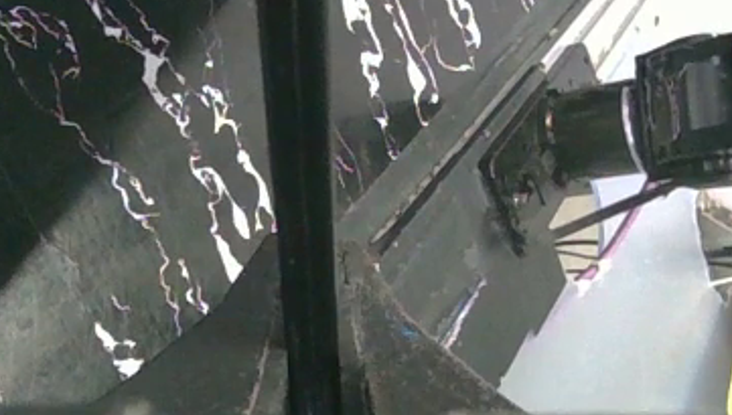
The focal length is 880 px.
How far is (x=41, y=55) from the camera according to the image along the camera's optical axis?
0.290 metres

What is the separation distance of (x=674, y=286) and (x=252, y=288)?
72.9 centimetres

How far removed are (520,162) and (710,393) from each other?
396 mm

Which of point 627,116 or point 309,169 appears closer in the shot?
point 309,169

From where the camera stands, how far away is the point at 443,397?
8.0 centimetres

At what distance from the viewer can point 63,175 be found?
293mm

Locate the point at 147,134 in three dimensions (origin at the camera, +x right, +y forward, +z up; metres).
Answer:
(-0.082, 0.324, 0.028)

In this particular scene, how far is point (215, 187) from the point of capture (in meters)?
0.350

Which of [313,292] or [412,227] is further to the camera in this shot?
[412,227]

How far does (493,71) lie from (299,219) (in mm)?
498

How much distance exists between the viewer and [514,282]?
543 mm

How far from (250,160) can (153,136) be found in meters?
0.053

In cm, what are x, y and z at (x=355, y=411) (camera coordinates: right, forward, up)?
(-0.1, 7.9, -1.8)

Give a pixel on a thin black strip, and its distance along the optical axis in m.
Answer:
(282, 17), 0.064 m

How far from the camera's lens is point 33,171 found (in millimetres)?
283

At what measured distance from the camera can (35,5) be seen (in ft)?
0.951

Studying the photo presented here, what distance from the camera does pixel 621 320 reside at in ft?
2.212

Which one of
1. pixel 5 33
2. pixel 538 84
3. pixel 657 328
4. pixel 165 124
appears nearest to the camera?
pixel 5 33
